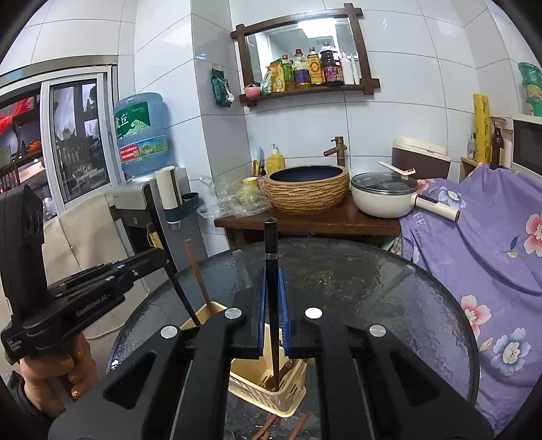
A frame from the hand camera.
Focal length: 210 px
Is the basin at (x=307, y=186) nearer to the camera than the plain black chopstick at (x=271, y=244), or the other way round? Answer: the plain black chopstick
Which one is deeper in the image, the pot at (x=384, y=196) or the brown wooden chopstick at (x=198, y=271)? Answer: the pot
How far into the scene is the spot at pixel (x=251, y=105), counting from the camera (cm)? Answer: around 109.5 centimetres
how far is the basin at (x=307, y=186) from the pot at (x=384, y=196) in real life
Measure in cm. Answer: around 28.8 centimetres
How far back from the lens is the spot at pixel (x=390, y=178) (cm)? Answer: around 72.3 centimetres
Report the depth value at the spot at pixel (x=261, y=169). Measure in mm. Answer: around 1184 millimetres
